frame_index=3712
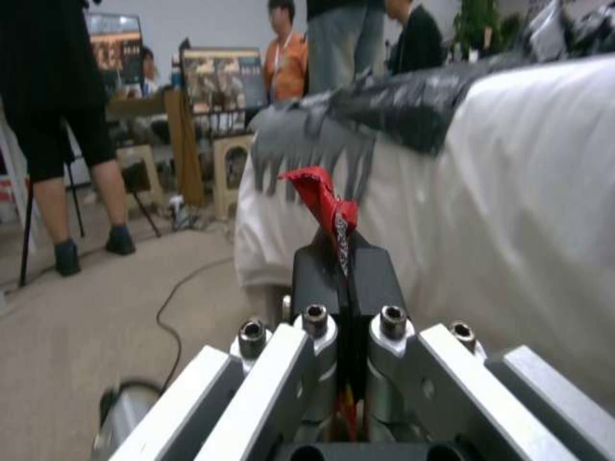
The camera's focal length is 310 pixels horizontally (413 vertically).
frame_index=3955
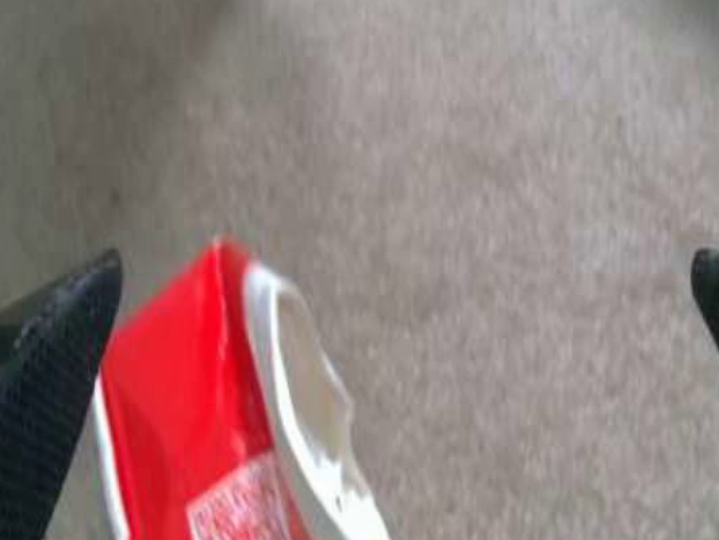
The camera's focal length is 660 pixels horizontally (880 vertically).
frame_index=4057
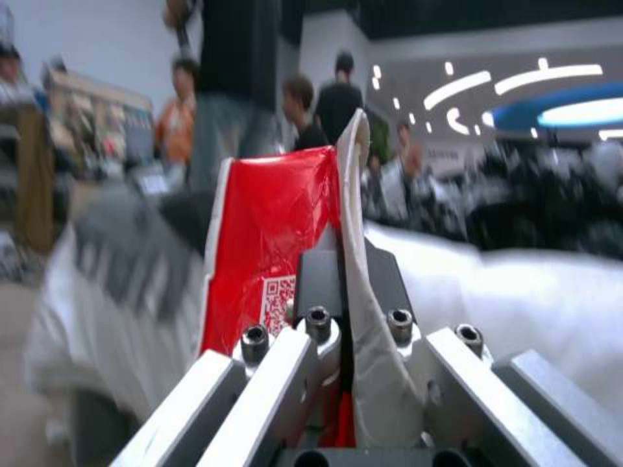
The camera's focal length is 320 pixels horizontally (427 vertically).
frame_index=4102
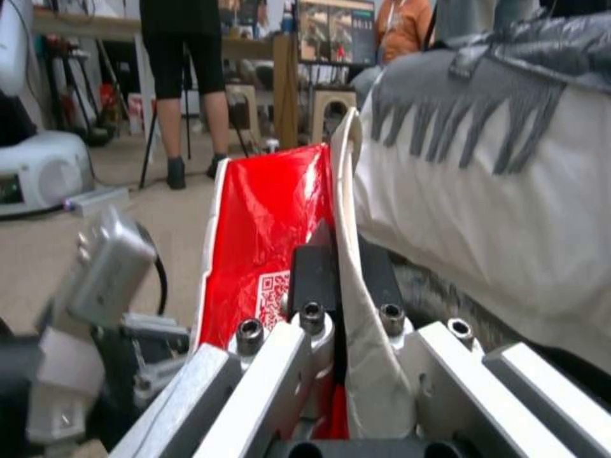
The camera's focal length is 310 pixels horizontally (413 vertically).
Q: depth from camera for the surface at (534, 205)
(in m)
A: Roughly 0.41 m.
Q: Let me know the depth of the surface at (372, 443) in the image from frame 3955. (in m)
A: 0.24 m.
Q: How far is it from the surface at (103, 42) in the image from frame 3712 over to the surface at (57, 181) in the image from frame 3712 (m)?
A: I get 1.36 m.
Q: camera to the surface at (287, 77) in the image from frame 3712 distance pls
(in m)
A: Roughly 2.43 m.
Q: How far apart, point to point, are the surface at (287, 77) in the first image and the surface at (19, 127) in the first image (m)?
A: Roughly 1.62 m in a straight line.
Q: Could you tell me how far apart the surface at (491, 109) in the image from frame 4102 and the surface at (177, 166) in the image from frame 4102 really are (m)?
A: The distance is about 1.61 m.
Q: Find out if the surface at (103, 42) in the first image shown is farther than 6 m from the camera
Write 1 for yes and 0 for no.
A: 0
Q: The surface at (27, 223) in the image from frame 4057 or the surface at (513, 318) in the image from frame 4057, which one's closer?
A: Closer: the surface at (513, 318) in the image from frame 4057
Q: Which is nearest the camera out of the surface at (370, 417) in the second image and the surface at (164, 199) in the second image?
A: I'd say the surface at (370, 417) in the second image.
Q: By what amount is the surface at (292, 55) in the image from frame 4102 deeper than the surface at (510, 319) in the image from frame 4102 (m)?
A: by 1.84 m
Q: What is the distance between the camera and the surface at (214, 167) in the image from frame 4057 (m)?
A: Roughly 1.27 m.
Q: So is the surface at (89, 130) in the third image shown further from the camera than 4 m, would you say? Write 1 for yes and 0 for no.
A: 0
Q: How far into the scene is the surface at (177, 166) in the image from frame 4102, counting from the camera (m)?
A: About 1.72 m.
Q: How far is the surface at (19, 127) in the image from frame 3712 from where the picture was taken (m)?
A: 1.41 m or so.
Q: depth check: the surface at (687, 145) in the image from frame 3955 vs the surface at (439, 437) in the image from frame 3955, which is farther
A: The surface at (687, 145) in the image from frame 3955, by depth.
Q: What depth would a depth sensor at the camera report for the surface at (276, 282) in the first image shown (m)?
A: I'd estimate 0.90 m.
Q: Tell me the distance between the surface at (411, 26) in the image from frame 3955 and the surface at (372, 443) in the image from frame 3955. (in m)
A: 0.19 m
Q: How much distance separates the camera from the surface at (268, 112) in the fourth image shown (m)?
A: Depth: 3.22 m.
